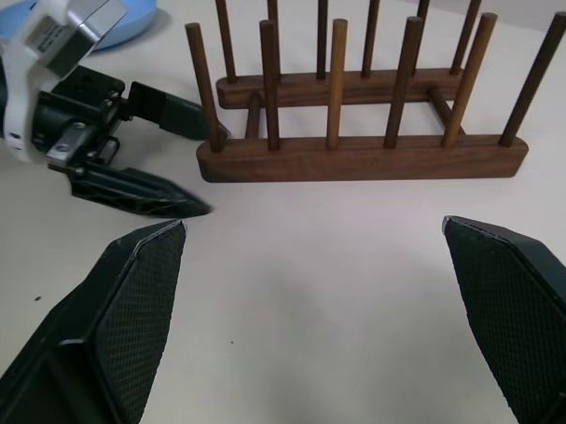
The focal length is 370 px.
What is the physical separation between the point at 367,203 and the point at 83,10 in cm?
17.3

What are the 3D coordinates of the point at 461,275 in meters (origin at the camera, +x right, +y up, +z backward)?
(0.046, -0.016, -0.094)

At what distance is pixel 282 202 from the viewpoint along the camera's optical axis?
0.22 m

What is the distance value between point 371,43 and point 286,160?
134mm

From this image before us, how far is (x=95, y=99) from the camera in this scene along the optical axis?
0.21 meters

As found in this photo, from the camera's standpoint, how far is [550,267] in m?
0.07

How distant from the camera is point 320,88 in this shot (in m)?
0.30

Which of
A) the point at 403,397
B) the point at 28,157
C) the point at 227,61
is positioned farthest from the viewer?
the point at 227,61

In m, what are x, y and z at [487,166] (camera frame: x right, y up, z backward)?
(0.126, 0.028, -0.227)

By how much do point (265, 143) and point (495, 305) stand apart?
0.595 feet

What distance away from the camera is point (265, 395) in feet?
0.49

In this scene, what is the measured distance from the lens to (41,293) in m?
0.19

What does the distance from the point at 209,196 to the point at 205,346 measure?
9.7 centimetres

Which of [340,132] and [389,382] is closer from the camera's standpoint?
[389,382]

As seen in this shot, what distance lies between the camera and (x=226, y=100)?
0.30m

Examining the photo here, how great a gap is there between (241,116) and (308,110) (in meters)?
0.06

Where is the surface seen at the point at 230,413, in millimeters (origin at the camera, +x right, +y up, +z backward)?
(-21, -79, -144)

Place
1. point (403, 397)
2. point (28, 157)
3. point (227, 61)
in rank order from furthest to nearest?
point (227, 61) → point (28, 157) → point (403, 397)

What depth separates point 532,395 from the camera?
67mm

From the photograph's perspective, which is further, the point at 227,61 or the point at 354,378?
the point at 227,61

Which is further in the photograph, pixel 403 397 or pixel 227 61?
pixel 227 61

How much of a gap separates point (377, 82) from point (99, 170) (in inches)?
8.54

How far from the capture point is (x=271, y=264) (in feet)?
0.63
